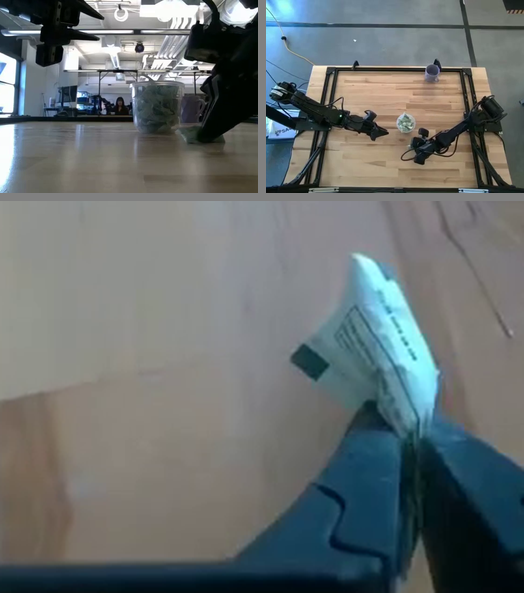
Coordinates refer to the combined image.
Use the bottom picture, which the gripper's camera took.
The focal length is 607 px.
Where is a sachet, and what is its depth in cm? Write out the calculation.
Pixel: (374, 351)
Edge pixels: (351, 405), (410, 310)
Size in the image = √((410 − 351)² + (405 − 310)²) = 112 px
True size ≈ 1.7 cm
Distance from the camera = focal length × true size / size in the image = 607 × 1.7 / 112 = 9.2 cm
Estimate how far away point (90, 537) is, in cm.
8.6
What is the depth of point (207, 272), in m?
0.098
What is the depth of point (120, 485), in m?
0.089
